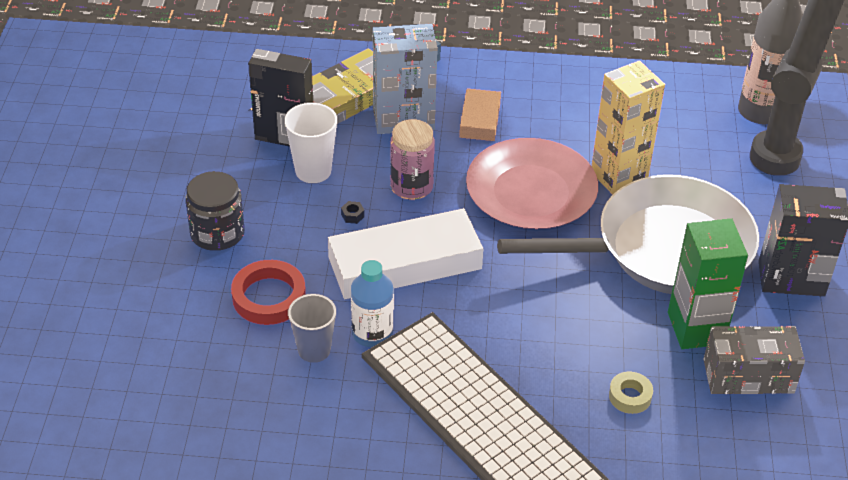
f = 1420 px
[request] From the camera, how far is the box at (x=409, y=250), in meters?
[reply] 2.13 m
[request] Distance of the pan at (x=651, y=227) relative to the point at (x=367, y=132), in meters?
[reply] 0.50 m
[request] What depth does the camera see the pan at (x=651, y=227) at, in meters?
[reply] 2.23 m
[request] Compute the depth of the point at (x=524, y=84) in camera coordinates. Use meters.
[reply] 2.48 m
